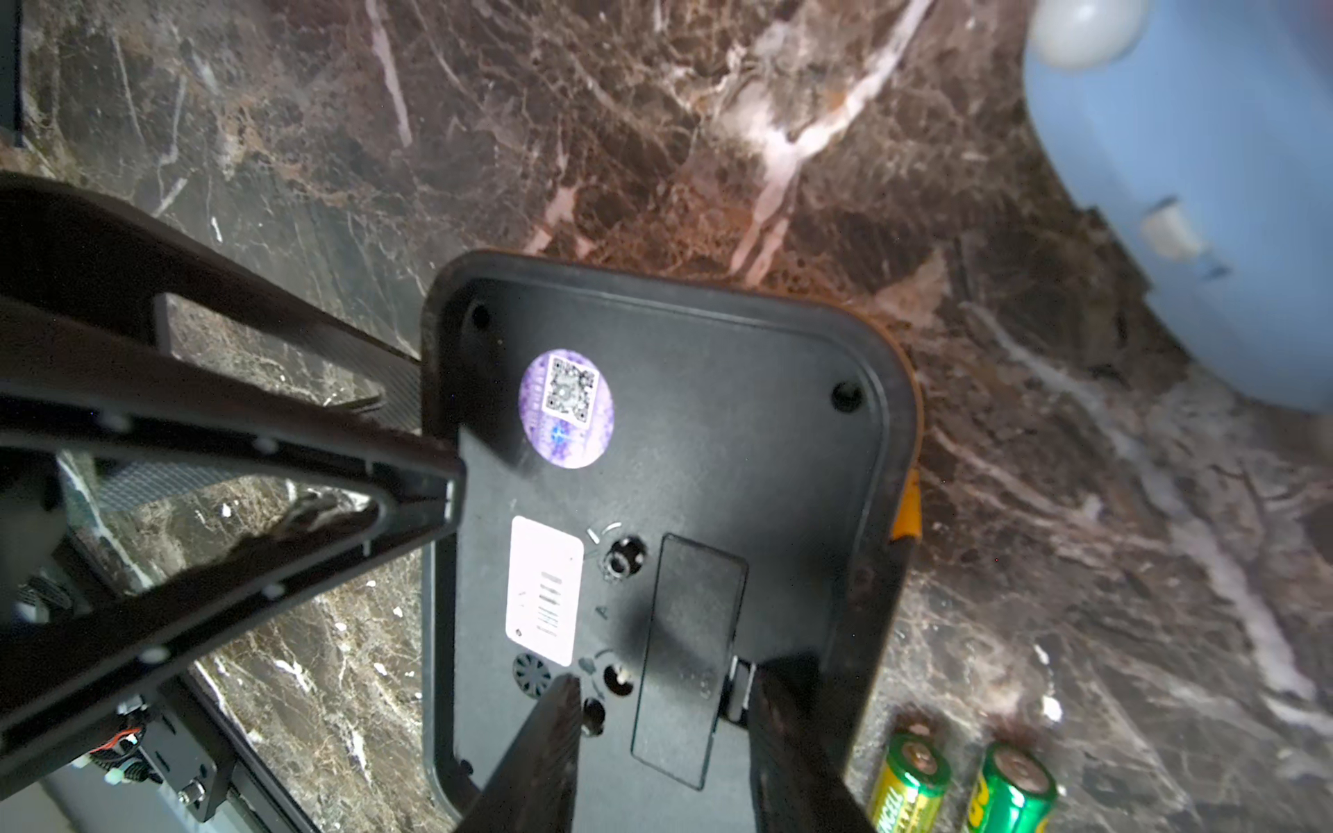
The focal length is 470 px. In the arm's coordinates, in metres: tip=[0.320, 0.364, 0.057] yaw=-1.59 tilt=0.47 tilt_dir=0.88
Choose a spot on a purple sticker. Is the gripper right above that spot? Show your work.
Purple sticker: pixel (566, 411)
Where the gripper would land: (672, 677)
Error right in the image ≈ -0.024 m
Error up in the image ≈ 0.053 m
Image right, in the arm's axes = (cos(yaw), sin(yaw)) = (cos(-1.59), sin(-1.59)) = (-0.019, -1.000)
Image up, in the arm's axes = (-sin(yaw), cos(yaw)) = (1.000, -0.019)
Move = error right * image right + error up * image up = -0.024 * (-0.019, -1.000) + 0.053 * (1.000, -0.019) = (0.053, 0.023) m
Target = tip + move = (0.320, 0.364) + (0.053, 0.023) = (0.373, 0.387) m
Length of the move = sqrt(0.053^2 + 0.023^2) = 0.058 m
Lined up (within 0.02 m)? 0.058 >= 0.02, so no
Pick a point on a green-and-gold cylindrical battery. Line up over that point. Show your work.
Green-and-gold cylindrical battery: pixel (914, 779)
Where the gripper would land: (672, 677)
Error right in the image ≈ 0.052 m
Error up in the image ≈ -0.029 m
Image right, in the arm's axes = (cos(yaw), sin(yaw)) = (cos(-1.59), sin(-1.59)) = (-0.019, -1.000)
Image up, in the arm's axes = (-sin(yaw), cos(yaw)) = (1.000, -0.019)
Move = error right * image right + error up * image up = 0.052 * (-0.019, -1.000) + (-0.029) * (1.000, -0.019) = (-0.030, -0.051) m
Target = tip + move = (0.320, 0.364) + (-0.030, -0.051) = (0.290, 0.313) m
Length of the move = sqrt((-0.030)^2 + (-0.051)^2) = 0.059 m
Lined up before moving (within 0.02 m)? 0.059 >= 0.02, so no
